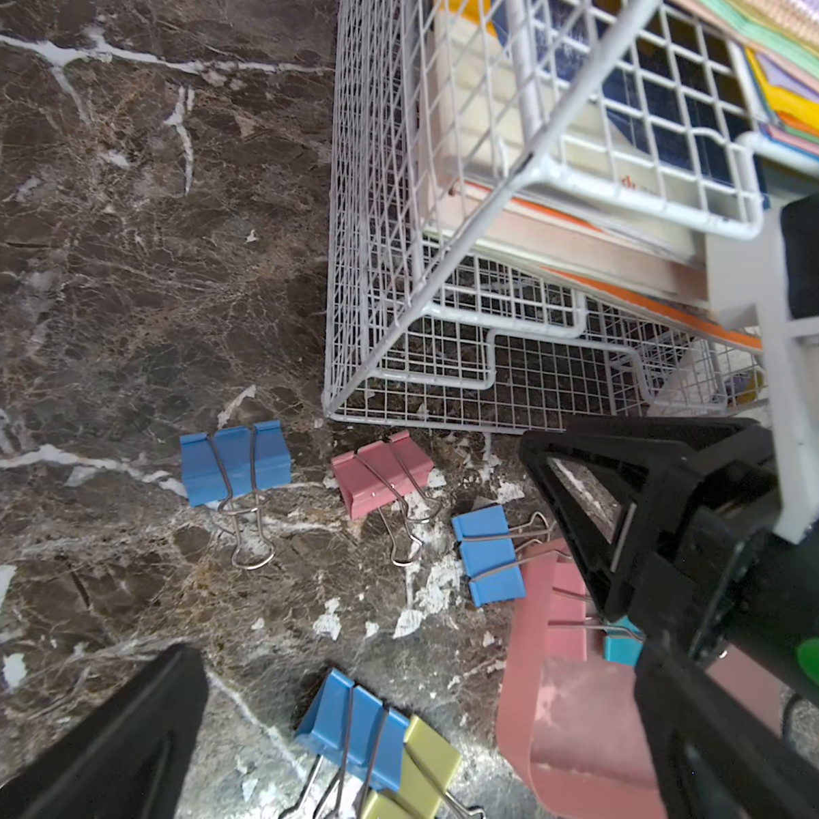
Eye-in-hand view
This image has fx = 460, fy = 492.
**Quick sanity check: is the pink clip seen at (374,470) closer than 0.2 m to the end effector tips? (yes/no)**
yes

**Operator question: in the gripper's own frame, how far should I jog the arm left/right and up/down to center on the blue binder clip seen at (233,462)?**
left 0.092 m; down 0.035 m

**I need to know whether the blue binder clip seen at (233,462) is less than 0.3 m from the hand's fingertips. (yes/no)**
yes

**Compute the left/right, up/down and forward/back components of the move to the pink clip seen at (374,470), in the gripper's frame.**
left 0.026 m; down 0.055 m; forward 0.149 m

